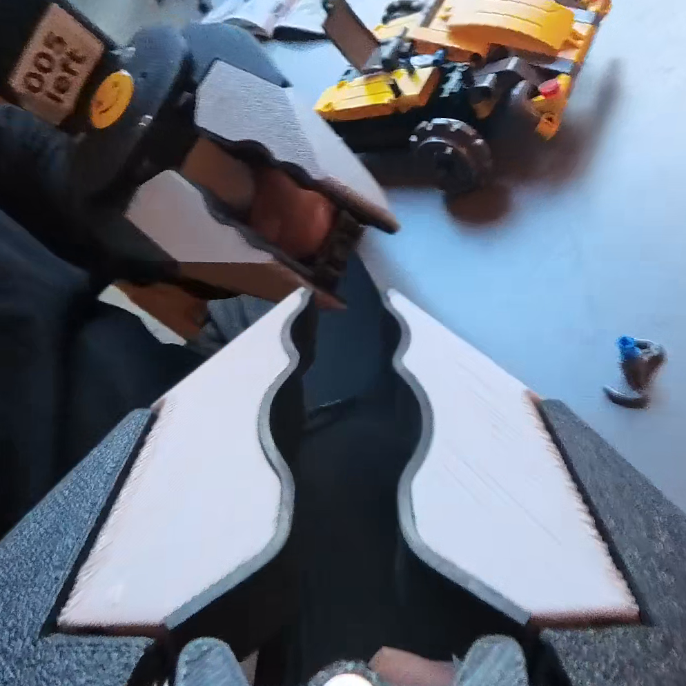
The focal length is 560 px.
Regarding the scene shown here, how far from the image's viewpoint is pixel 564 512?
7.5 cm

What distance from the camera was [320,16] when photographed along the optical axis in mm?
476

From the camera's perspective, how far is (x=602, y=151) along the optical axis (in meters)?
0.24

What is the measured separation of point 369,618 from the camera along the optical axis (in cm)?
21.6

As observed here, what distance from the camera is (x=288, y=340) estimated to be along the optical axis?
11.4cm

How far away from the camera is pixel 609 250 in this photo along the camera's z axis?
0.21 metres

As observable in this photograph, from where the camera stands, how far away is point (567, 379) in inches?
7.61

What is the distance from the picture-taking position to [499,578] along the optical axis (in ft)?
0.22

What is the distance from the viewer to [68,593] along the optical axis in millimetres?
65
